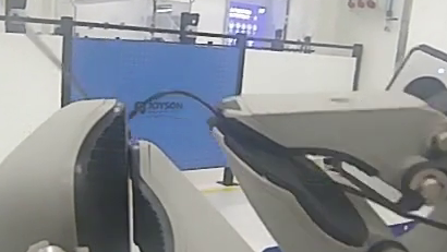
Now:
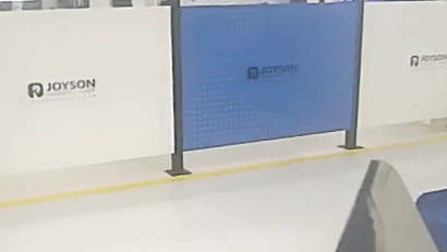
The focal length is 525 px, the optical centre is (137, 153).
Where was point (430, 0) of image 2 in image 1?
[303, 52]
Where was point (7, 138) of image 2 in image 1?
out of view
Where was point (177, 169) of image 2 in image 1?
hidden
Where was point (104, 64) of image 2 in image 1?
out of view
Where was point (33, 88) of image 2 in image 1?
out of view
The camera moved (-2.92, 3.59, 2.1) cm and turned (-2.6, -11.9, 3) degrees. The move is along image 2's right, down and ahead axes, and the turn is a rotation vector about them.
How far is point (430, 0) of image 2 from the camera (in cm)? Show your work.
Match in image 1: (303, 52)
Lens distortion: too large to triangulate
Depth ≈ 375.9 cm
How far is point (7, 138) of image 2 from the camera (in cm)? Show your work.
Match in image 1: out of view, so can't triangulate
Depth ≈ 301.1 cm
